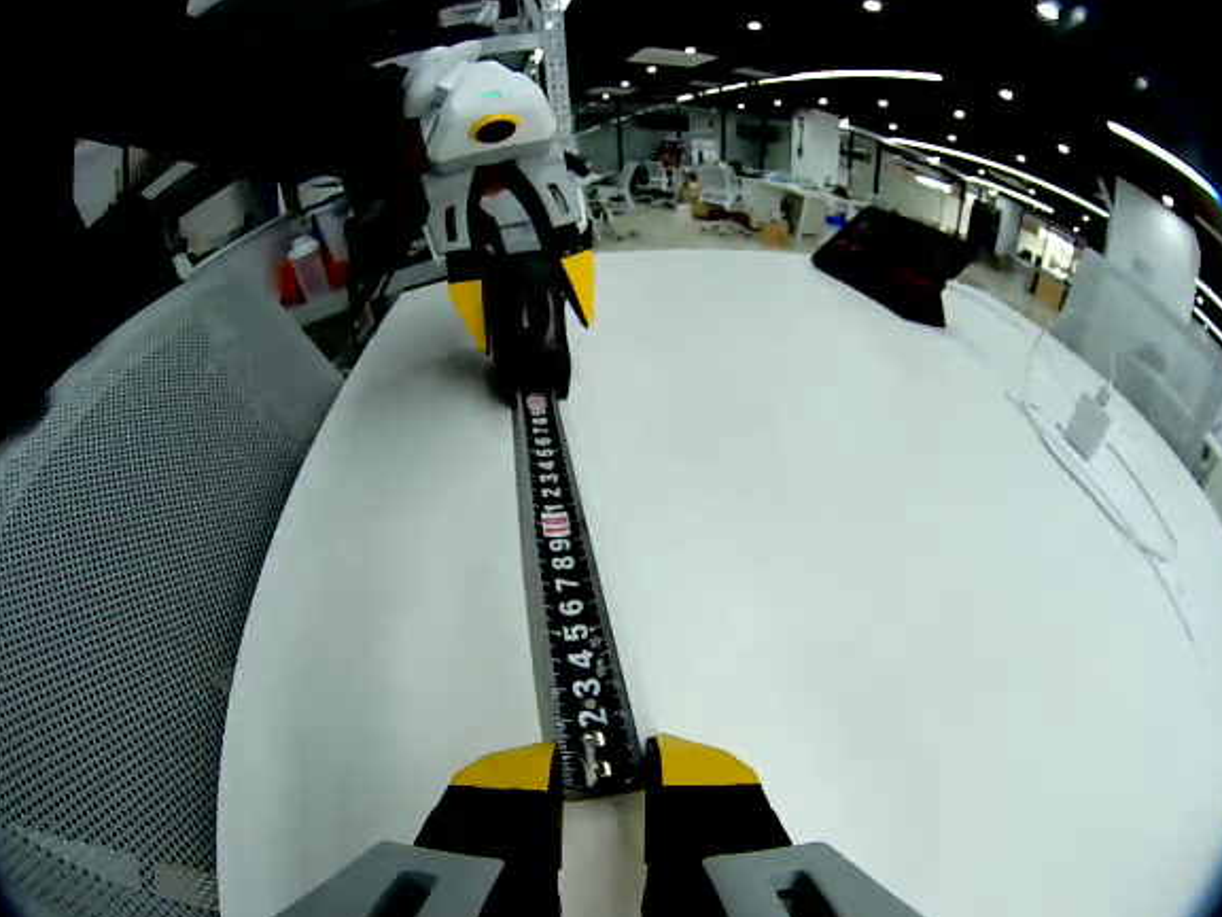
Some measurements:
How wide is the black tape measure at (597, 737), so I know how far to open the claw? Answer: 0.027 m
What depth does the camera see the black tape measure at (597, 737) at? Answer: 0.118 m
